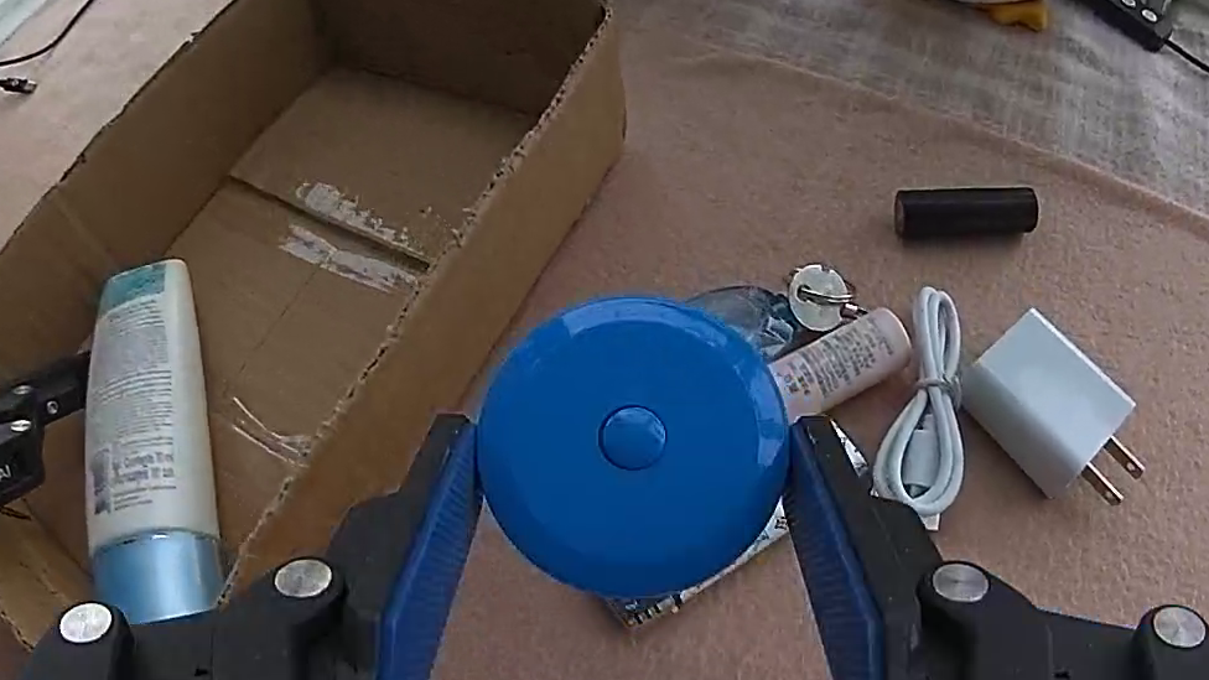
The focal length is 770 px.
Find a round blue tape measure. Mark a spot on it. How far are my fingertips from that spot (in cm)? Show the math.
Where the fingertips would meet: at (636, 446), depth: about 12.9 cm
Round blue tape measure: at (626, 367), depth: about 11.5 cm
Ahead = object depth - fingertip depth = 11.5 - 12.9 = -1.4 cm
Right of the fingertips: about -0.2 cm
Down from the fingertips: about -1.7 cm
Distance = sqrt(ahead^2 + right^2 + down^2) = sqrt((-1.4)^2 + (-0.2)^2 + (-1.7)^2) = 2.2 cm
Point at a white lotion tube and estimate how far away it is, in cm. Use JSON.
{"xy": [149, 416], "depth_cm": 19.6}
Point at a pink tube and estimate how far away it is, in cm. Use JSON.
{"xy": [842, 361], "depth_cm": 21.1}
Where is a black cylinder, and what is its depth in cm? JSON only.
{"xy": [966, 214], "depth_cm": 24.7}
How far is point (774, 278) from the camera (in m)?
0.253
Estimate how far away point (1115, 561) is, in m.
0.179
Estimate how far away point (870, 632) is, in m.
0.072
